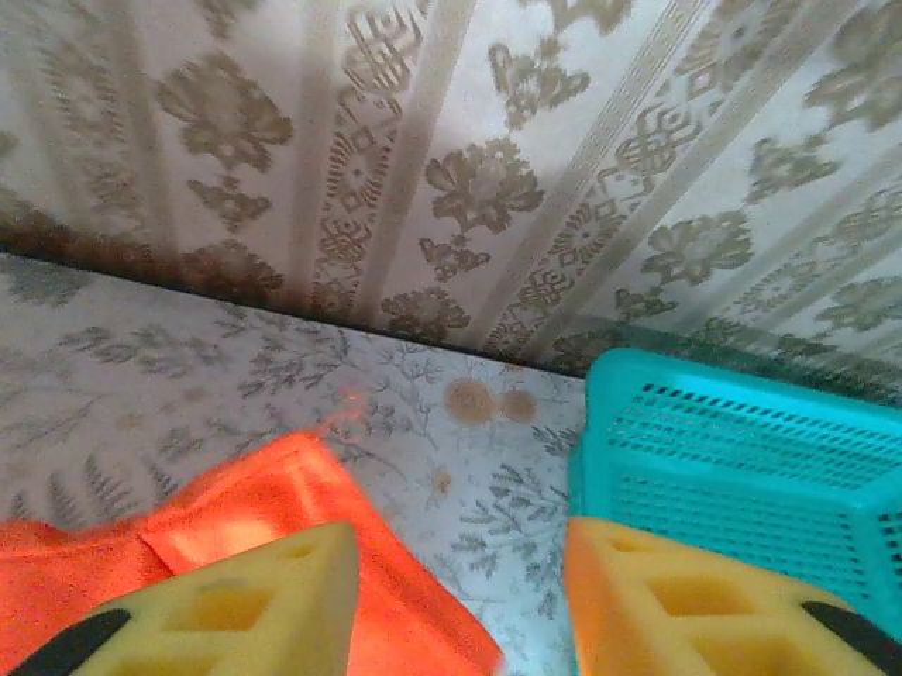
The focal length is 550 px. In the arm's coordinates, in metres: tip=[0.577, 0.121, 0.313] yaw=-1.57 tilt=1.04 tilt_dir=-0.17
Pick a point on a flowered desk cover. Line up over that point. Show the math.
Flowered desk cover: pixel (136, 386)
Going straight down, the gripper lands at: (328, 651)
Gap right in the picture ≈ -0.142 m
Gap up in the picture ≈ 0.150 m
Picture right, in the arm's axes = (cos(yaw), sin(yaw)) = (cos(-1.57), sin(-1.57)) = (0.001, -1.000)
Picture up, in the arm's axes = (-sin(yaw), cos(yaw)) = (1.000, 0.001)
Move = gap right × picture right + gap up × picture up = -0.142 × (0.001, -1.000) + 0.150 × (1.000, 0.001) = (0.150, 0.142) m
Target = tip + move = (0.577, 0.121) + (0.150, 0.142) = (0.727, 0.263) m
Length of the move = √(0.150² + 0.142²) = 0.207 m
Lined up already (within 0.02 m)? 0.207 ≥ 0.02, so no
